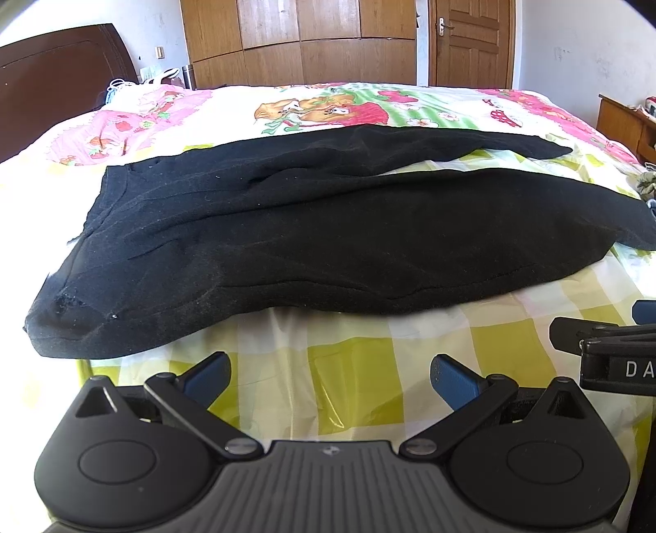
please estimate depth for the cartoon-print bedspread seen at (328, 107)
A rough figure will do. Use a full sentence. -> The camera is separated from the cartoon-print bedspread seen at (328, 107) by 663 mm.
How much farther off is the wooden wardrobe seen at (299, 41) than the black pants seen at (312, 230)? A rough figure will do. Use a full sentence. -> The offset in depth of the wooden wardrobe seen at (299, 41) relative to the black pants seen at (312, 230) is 1445 mm.
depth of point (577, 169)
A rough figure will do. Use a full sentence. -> From the lens, point (577, 169) is about 367 mm away.
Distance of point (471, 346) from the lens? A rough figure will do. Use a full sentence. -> Point (471, 346) has a depth from the camera of 180 mm.
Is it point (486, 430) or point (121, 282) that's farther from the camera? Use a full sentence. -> Comparing point (121, 282) and point (486, 430), the more distant object is point (121, 282).
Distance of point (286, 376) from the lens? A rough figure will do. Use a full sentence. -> Point (286, 376) has a depth from the camera of 167 mm.
